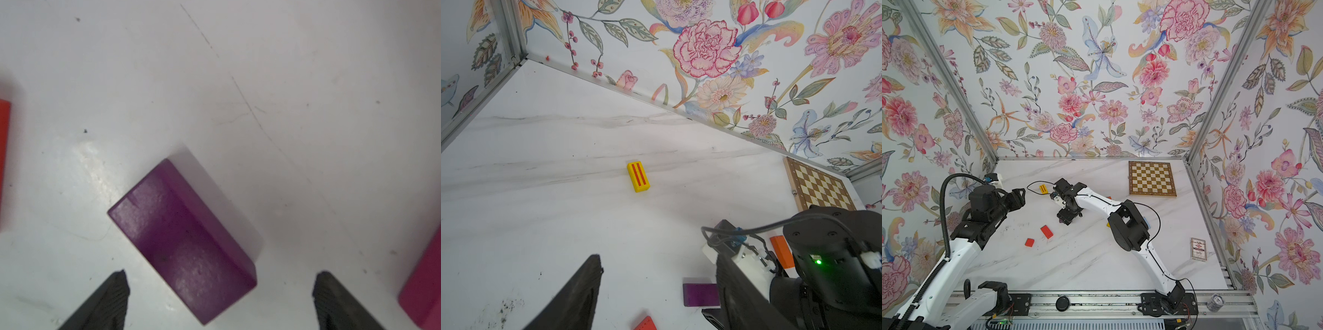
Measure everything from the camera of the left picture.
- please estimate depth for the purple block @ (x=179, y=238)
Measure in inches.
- approx. 3.8 inches
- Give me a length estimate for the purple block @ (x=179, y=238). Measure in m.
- approx. 0.058 meters
